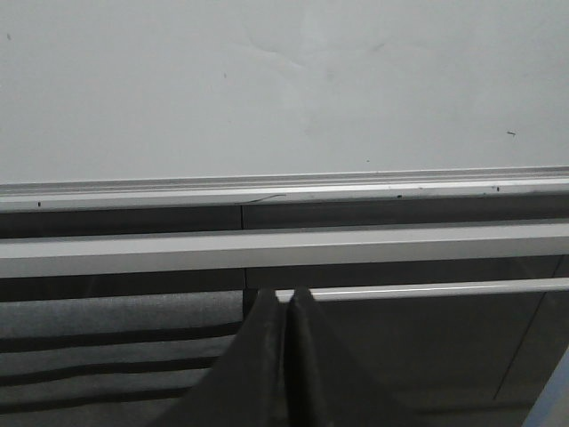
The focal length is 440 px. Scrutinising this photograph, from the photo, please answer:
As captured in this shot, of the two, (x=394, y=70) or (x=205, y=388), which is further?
(x=394, y=70)

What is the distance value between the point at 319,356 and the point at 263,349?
1.1 centimetres

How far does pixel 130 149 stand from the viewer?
10.57 inches

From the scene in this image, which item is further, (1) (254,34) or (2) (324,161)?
(2) (324,161)

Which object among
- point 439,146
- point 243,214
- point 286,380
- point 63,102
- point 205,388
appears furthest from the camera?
point 243,214

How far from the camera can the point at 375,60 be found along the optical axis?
243mm

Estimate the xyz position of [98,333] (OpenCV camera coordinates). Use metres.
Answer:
(-0.152, 0.112, 0.361)

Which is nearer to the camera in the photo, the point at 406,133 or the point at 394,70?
the point at 394,70

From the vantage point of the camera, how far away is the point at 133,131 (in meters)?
0.262

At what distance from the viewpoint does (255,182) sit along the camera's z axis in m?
0.284

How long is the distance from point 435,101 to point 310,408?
22.8cm

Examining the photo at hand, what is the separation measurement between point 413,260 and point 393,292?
1.75 inches

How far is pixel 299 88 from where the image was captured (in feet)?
0.821

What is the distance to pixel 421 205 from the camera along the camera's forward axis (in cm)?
30.7

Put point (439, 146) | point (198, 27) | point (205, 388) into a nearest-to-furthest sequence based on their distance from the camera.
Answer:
point (205, 388), point (198, 27), point (439, 146)

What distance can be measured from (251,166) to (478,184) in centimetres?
14.8

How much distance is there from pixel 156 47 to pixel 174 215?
0.113 meters

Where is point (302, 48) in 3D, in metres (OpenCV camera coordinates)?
(0.010, -0.080, 0.238)

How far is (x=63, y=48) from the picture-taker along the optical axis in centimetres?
23.5

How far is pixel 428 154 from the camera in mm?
278

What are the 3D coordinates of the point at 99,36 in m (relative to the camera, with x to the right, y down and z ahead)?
(-0.097, -0.084, 0.232)

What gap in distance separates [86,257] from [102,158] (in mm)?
74

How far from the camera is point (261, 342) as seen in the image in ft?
0.278
